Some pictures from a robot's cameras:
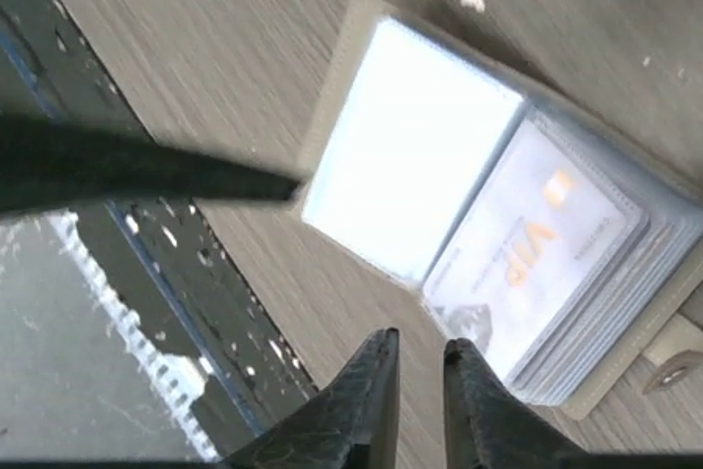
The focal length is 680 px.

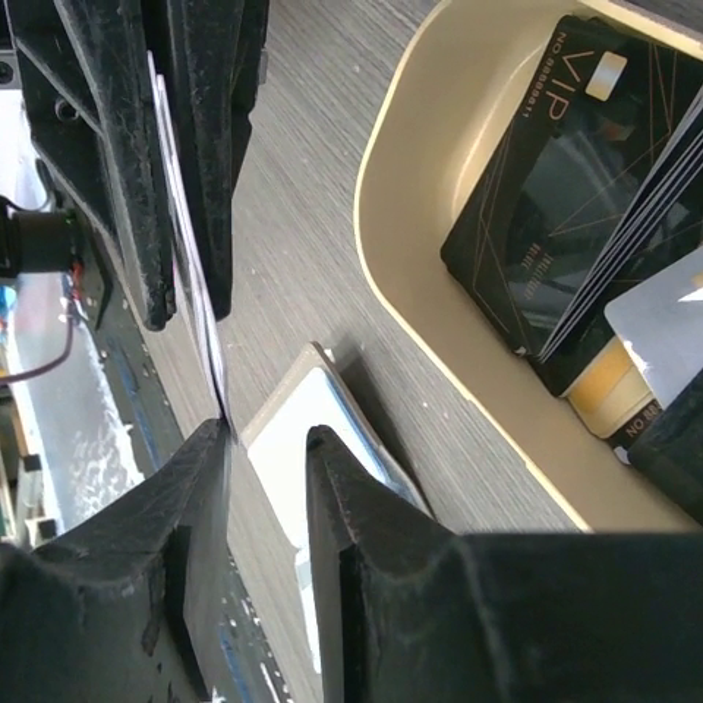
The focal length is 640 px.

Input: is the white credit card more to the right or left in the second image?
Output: right
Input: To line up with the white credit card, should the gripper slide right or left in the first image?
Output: right
